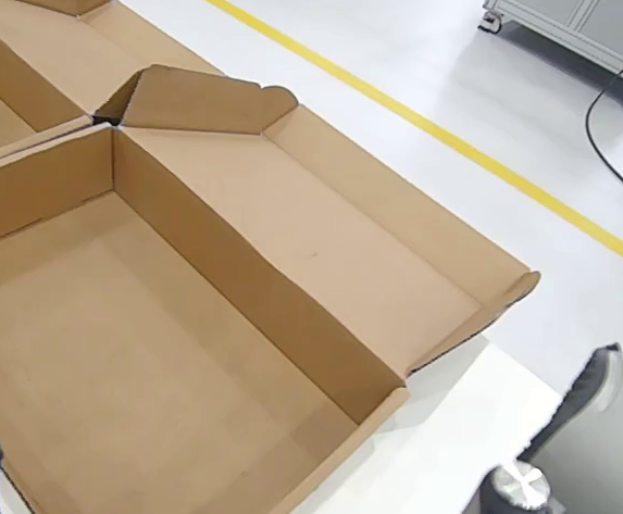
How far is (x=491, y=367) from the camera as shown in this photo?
18.64 inches

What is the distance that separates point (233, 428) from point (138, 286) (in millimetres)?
147

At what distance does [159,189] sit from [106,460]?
0.23m

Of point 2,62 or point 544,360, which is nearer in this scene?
point 2,62

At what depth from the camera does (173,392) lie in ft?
1.20

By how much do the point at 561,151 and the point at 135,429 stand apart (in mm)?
2253

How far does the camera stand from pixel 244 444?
352mm

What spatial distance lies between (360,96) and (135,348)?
72.56 inches

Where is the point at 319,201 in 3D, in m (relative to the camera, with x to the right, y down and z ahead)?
(0.005, -0.054, 0.533)

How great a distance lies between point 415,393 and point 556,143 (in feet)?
6.96

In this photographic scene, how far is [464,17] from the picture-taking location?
306.7 centimetres

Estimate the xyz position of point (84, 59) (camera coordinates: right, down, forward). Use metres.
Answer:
(-0.249, -0.216, 0.572)

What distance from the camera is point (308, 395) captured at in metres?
0.39

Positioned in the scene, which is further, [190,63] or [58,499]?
[190,63]

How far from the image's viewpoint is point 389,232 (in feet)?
1.85

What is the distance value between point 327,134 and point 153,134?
221 mm

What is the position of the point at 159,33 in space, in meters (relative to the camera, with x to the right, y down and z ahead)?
(-0.207, -0.301, 0.721)

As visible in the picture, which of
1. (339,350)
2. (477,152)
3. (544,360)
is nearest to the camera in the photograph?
(339,350)

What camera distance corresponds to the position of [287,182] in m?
0.53

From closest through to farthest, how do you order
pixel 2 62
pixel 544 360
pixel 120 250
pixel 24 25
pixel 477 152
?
pixel 120 250 < pixel 2 62 < pixel 24 25 < pixel 544 360 < pixel 477 152

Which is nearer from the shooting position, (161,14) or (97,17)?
(97,17)

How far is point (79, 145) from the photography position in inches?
16.96

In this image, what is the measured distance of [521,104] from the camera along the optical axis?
2438 mm
